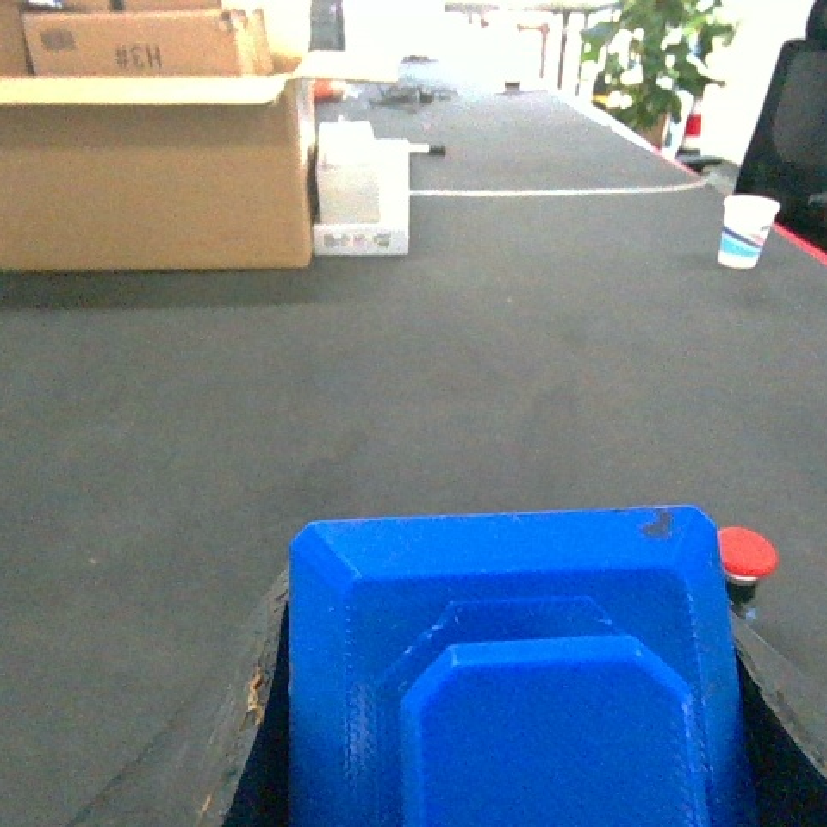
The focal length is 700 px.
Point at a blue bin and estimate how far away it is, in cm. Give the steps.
Location: (436, 628)
Edge pixels: (292, 666), (734, 666)
Size in pixels = 734 - 292 = 442 px
True size ~ 4.6 cm
Depth = focal length * true size / size in pixels = 700 * 4.6 / 442 = 7.3 cm
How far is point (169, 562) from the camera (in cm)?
52.7
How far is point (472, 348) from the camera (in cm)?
81.2
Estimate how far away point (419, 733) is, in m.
0.062
